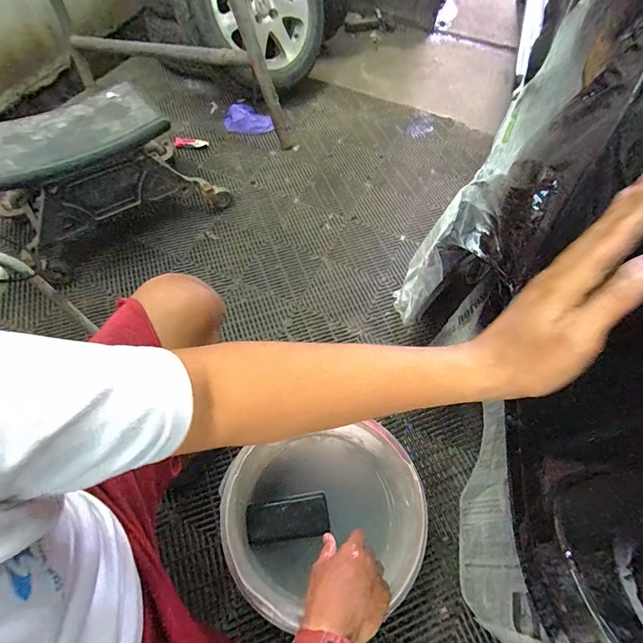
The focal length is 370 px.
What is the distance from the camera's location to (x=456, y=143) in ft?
4.84

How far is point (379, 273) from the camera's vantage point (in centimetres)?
115.2

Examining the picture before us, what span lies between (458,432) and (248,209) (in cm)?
95.8

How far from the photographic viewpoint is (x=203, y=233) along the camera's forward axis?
3.901 ft

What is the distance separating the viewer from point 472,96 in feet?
5.84

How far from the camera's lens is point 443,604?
0.73 metres

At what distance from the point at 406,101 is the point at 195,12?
3.092 feet

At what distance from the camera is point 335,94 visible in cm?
161.8

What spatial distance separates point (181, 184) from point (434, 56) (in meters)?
1.47

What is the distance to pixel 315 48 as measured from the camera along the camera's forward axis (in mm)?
1538

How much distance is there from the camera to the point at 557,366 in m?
0.25

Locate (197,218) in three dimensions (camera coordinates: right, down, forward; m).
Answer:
(-0.413, -0.342, 1.216)

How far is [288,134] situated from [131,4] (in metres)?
0.92

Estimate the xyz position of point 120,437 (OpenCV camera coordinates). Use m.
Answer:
(-0.131, 0.076, 0.238)

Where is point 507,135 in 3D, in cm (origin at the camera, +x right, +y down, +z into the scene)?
(38.0, -38.0, 74.6)

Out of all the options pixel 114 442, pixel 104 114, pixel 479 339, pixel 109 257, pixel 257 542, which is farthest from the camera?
pixel 109 257

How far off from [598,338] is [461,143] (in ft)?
4.80

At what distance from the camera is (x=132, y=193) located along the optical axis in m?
1.03

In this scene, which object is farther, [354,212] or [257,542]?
[354,212]

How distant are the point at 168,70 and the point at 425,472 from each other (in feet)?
5.77

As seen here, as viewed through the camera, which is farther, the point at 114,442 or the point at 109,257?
the point at 109,257

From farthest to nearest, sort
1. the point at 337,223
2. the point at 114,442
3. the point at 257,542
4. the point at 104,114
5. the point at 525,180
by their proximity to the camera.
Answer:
the point at 337,223, the point at 104,114, the point at 257,542, the point at 525,180, the point at 114,442

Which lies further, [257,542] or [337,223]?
[337,223]
